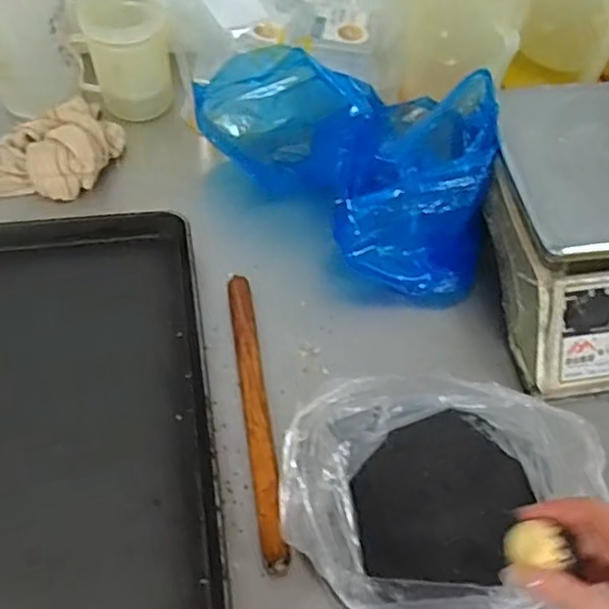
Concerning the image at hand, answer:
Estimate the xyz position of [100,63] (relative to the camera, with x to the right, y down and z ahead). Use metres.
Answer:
(-0.245, -0.290, 0.777)

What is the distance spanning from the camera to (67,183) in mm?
741

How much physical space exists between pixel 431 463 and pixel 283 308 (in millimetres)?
224

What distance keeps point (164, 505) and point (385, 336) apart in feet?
0.929

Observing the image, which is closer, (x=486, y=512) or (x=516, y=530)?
(x=516, y=530)

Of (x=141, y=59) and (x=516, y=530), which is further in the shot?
(x=141, y=59)

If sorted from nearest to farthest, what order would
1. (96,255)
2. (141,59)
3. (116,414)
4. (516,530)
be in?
(516,530) → (116,414) → (96,255) → (141,59)

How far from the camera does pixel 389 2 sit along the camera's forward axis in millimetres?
760

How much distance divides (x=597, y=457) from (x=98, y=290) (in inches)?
19.59

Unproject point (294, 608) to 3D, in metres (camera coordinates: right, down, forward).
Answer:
(-0.009, 0.252, 0.537)

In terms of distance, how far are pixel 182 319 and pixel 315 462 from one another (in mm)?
225

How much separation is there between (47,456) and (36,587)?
0.110 m

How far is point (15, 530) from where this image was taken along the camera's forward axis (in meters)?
0.559

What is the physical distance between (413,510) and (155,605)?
23.2cm

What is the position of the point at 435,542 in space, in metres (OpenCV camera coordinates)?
(0.114, 0.208, 0.565)

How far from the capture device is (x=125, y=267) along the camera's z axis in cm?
68.8

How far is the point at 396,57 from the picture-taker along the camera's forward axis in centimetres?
78.8

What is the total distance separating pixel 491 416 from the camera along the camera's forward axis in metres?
0.606

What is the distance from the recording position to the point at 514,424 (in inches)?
23.58

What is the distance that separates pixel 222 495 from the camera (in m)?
0.588

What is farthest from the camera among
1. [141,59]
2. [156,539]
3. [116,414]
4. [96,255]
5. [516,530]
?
[141,59]

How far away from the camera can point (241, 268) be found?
2.386 ft

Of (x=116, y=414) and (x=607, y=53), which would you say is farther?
(x=607, y=53)
